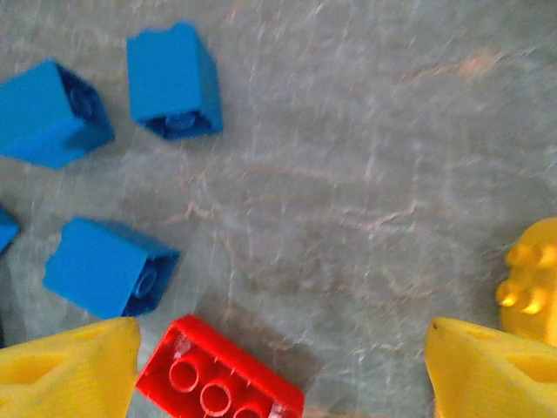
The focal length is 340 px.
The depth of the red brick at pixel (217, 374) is 14.0 centimeters.
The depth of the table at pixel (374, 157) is 16.0 centimeters.
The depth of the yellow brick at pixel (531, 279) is 12.7 centimeters.
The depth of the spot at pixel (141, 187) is 17.3 centimeters.
